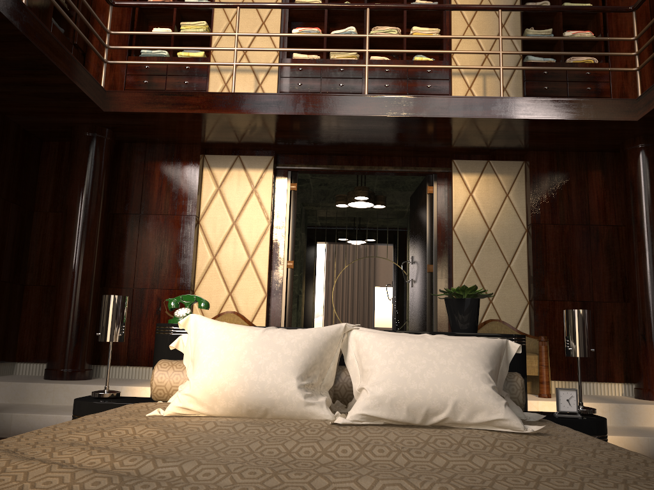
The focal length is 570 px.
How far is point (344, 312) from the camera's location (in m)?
6.44

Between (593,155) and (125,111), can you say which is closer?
(125,111)

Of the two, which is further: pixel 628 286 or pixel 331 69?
pixel 331 69

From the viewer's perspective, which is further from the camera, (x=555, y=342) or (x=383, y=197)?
(x=383, y=197)

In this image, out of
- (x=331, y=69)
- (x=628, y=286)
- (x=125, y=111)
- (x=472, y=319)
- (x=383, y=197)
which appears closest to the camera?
(x=472, y=319)

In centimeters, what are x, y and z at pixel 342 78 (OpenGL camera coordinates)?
(13, 146, -495)

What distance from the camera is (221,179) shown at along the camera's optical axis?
15.6 ft

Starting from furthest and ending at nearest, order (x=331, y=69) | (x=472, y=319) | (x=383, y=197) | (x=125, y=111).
(x=383, y=197) > (x=331, y=69) > (x=125, y=111) > (x=472, y=319)

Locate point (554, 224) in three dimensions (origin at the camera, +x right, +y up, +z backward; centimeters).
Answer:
(181, 16, -451)

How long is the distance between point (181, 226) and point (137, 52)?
5.94 ft

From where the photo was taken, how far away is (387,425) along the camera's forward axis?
5.08 ft

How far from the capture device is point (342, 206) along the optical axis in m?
5.73

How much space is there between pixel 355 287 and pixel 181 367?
14.6 feet

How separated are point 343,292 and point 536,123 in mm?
3094

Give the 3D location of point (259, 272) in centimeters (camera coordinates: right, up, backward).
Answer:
(-55, -23, -461)

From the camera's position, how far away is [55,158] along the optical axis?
15.6 feet

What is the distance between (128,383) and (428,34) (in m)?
3.85

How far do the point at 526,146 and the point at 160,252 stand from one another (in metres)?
3.06

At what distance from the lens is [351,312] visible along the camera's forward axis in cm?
644

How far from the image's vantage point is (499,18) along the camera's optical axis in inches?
164

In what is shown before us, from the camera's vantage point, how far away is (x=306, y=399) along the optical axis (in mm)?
1544

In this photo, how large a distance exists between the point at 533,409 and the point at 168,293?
282 cm

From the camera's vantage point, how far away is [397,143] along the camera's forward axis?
179 inches
